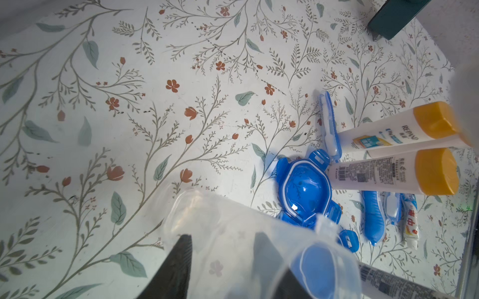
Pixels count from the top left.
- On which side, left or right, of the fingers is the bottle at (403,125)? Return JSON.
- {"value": "right"}
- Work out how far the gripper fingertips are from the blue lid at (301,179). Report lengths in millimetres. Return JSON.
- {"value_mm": 170}
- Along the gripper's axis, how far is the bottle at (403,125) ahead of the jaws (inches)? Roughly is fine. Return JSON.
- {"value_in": 5}
